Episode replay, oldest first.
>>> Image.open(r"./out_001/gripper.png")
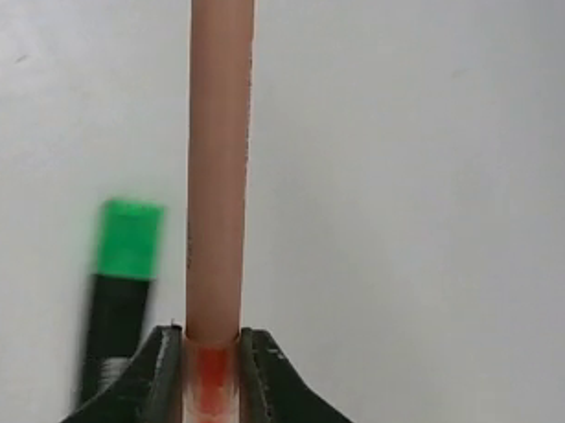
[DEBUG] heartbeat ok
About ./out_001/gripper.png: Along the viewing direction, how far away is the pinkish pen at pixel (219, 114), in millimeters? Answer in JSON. {"estimate_mm": 122}
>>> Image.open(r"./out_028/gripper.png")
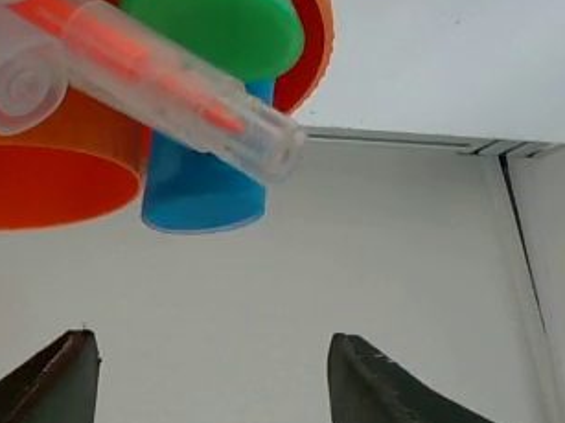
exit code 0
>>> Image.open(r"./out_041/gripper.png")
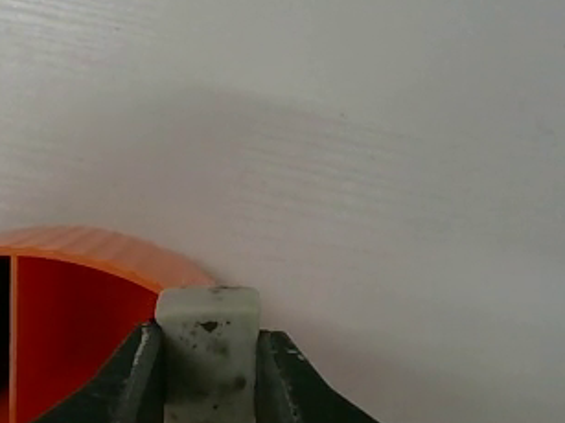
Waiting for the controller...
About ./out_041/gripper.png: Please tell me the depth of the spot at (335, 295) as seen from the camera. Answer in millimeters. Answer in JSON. {"estimate_mm": 260}
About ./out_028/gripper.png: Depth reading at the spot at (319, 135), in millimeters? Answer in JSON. {"estimate_mm": 556}
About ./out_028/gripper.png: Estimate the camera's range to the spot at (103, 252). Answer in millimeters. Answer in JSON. {"estimate_mm": 522}
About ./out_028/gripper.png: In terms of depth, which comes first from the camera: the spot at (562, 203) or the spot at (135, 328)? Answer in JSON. {"estimate": "spot at (135, 328)"}
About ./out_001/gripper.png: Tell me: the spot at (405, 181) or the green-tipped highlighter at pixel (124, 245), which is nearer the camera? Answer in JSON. {"estimate": "green-tipped highlighter at pixel (124, 245)"}
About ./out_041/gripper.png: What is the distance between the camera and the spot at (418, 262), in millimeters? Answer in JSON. {"estimate_mm": 262}
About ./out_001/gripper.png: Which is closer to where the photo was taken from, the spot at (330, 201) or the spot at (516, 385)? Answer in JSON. {"estimate": "spot at (330, 201)"}
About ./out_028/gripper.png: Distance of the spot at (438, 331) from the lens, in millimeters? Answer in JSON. {"estimate_mm": 626}
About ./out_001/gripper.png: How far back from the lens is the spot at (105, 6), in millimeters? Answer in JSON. {"estimate_mm": 300}
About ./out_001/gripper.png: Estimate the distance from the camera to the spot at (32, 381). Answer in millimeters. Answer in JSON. {"estimate_mm": 284}
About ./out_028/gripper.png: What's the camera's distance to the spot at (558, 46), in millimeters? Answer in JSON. {"estimate_mm": 403}
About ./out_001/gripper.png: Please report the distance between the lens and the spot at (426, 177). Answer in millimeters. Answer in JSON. {"estimate_mm": 383}
